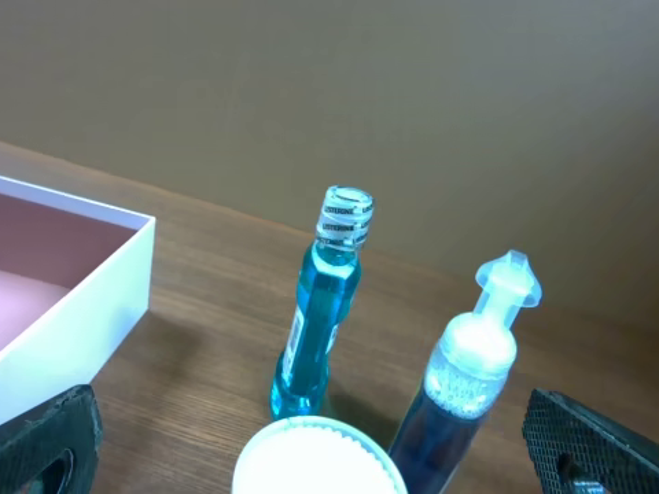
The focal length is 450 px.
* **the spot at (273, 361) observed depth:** 38.4 centimeters.
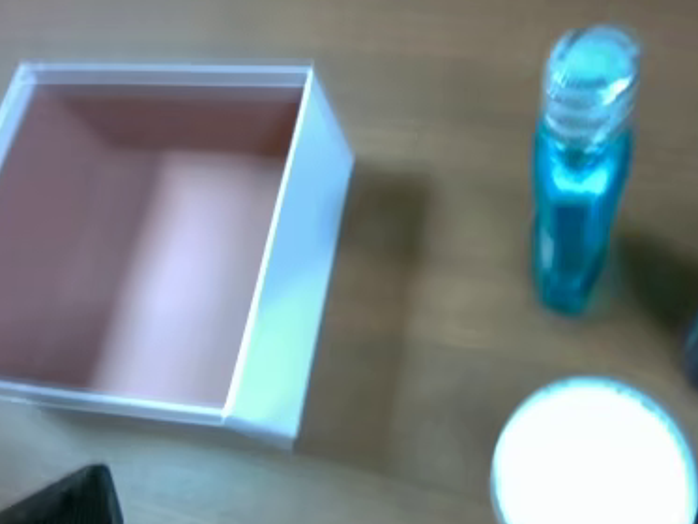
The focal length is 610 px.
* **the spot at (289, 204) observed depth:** 32.5 centimeters.
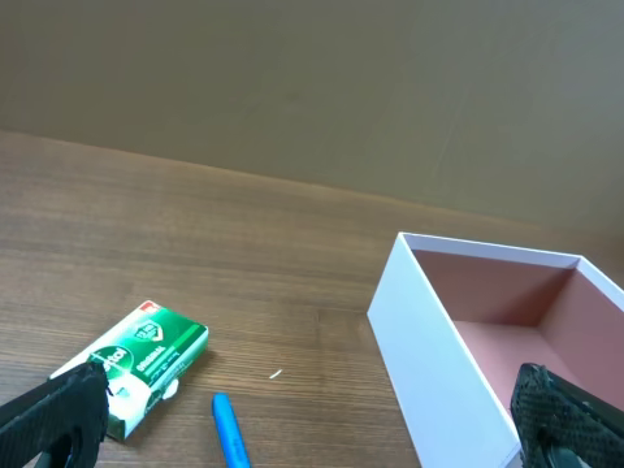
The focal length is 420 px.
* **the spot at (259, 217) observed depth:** 51.2 centimeters.
